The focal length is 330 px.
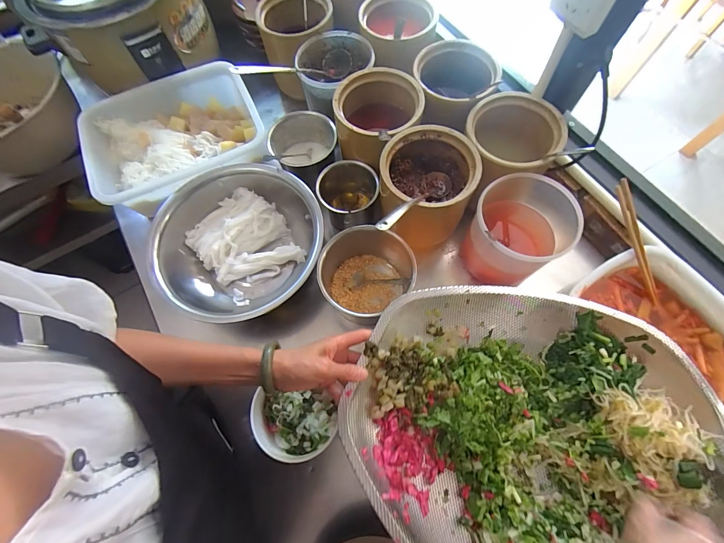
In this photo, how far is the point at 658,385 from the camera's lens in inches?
17.08

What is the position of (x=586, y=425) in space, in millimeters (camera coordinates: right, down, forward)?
(290, 199, 422)

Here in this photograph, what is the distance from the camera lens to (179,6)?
65.7 centimetres

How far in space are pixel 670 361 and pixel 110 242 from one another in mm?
1495

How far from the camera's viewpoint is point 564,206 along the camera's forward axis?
62.7cm

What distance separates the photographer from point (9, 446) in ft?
0.538

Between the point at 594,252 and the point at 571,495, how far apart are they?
0.443 m

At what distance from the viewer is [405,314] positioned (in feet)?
1.493

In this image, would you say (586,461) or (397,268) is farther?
(397,268)

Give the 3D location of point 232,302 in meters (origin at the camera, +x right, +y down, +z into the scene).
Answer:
(-0.247, 0.060, 0.624)

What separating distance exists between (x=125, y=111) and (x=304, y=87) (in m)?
0.414

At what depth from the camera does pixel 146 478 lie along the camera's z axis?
0.216 metres

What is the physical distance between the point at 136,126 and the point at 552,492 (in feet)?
3.336

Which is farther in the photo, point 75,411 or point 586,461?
point 586,461

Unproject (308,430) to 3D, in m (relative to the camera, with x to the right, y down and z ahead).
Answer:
(-0.078, 0.231, 0.476)

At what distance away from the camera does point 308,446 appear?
1.546 feet

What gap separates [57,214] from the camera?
109.3 centimetres

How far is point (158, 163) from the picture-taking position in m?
0.662

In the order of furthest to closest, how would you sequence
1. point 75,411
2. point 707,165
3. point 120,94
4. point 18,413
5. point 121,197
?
point 707,165 → point 120,94 → point 121,197 → point 75,411 → point 18,413

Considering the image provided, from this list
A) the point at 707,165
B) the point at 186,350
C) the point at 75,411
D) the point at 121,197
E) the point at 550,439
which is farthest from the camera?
the point at 707,165

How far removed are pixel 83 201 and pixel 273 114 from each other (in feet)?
2.577

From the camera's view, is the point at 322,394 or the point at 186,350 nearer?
the point at 186,350

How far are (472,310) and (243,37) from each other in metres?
0.877
